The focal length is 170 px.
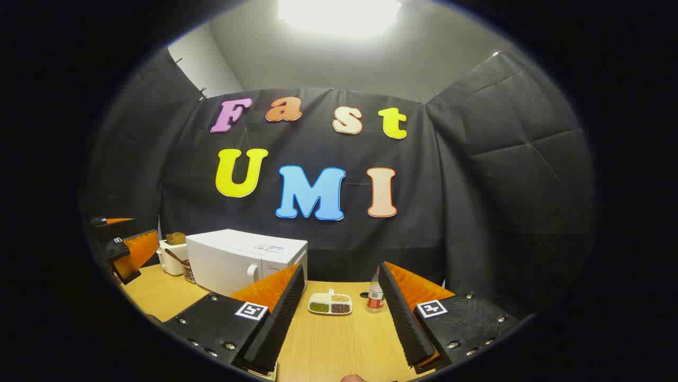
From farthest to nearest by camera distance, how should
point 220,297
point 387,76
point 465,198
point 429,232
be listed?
point 387,76, point 429,232, point 465,198, point 220,297

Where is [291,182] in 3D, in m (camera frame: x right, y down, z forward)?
(-0.257, -0.074, 0.871)

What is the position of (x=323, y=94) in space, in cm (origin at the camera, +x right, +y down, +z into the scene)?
(-11.2, -79.7, 98.9)

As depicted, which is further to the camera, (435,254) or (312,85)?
(312,85)

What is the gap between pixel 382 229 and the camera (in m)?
0.87

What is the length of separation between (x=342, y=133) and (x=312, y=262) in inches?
33.19

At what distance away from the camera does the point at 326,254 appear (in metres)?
0.82

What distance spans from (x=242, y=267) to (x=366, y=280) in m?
0.67

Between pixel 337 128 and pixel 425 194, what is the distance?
0.69m

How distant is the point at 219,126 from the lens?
857mm

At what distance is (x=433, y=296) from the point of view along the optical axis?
0.255 feet

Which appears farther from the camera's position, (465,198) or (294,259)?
(465,198)

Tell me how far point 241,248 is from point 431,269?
3.208 feet

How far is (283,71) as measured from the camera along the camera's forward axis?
166.8cm

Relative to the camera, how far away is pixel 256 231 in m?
0.81

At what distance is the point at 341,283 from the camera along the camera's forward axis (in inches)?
28.47

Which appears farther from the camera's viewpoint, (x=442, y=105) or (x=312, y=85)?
(x=312, y=85)

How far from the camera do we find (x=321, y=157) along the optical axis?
91.3 centimetres

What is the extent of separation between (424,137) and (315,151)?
727 millimetres

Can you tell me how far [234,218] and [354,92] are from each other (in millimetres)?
1247

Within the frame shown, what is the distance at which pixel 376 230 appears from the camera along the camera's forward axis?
2.850 ft

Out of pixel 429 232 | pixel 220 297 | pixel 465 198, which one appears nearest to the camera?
pixel 220 297

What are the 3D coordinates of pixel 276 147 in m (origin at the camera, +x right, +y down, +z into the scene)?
(-0.363, -0.312, 0.889)
